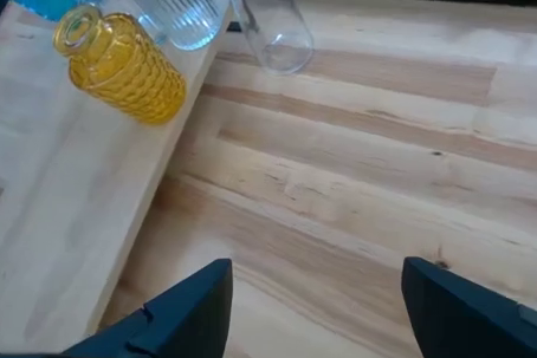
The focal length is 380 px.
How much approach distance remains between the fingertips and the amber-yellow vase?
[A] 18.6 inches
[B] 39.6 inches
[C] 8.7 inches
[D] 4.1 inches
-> [C]
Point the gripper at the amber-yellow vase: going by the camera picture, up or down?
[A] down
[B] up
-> [B]
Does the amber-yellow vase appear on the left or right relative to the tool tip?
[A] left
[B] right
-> [A]
